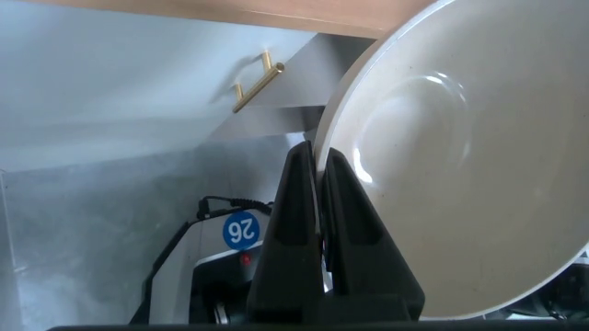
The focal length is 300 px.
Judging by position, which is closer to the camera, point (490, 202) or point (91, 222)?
point (490, 202)

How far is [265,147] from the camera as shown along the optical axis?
3.602 feet

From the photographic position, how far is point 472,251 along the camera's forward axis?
7.30 inches

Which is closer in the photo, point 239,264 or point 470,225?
point 470,225

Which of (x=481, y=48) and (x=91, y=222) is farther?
(x=91, y=222)

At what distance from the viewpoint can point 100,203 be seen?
80.2cm

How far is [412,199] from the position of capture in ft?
0.641

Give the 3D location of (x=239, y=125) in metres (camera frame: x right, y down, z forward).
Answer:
(-0.164, -0.135, 0.898)

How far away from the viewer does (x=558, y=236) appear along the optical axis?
0.545ft

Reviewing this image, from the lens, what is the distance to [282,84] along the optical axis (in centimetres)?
64.4

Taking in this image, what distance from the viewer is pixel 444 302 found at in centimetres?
16.8

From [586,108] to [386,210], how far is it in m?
0.119

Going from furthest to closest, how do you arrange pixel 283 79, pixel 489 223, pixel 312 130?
pixel 312 130, pixel 283 79, pixel 489 223

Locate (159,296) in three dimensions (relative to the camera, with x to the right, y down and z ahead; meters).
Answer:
(-0.294, 0.276, 0.649)

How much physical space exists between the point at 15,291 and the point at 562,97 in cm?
99.9

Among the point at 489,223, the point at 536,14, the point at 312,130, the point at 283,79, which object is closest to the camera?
the point at 536,14

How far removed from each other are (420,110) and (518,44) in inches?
2.18

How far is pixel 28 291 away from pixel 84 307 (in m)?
0.124

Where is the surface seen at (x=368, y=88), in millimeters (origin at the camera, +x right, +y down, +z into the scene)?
(38, -42, 154)

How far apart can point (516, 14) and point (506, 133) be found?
2.77 inches

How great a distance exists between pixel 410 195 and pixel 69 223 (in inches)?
34.33

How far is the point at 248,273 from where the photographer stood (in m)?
0.752

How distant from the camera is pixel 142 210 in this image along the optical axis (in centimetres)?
85.5
